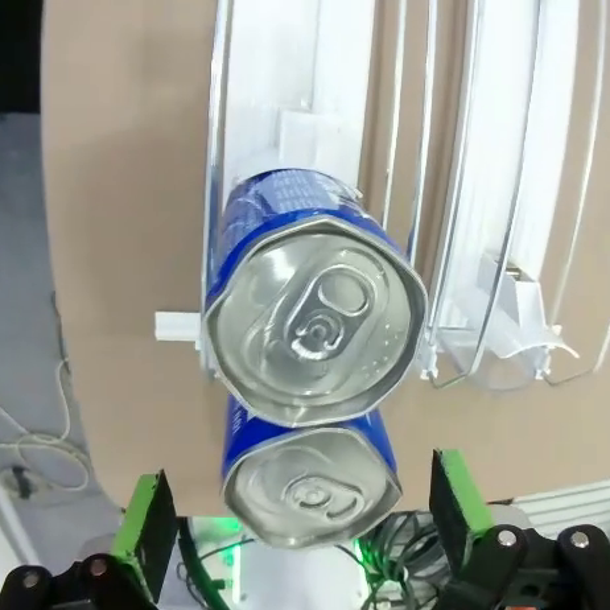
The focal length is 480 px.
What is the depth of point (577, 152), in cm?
22.6
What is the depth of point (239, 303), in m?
0.10
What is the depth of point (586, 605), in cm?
7.5
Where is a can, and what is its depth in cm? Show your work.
Pixel: (313, 485)
Opposite edges: (223, 468), (399, 484)
Size in the image = sqrt((399 - 223)^2 + (484 - 468)^2) = 177 px
True size ≈ 5.2 cm
Distance from the camera = focal length * true size / size in the image = 480 * 5.2 / 177 = 14.1 cm
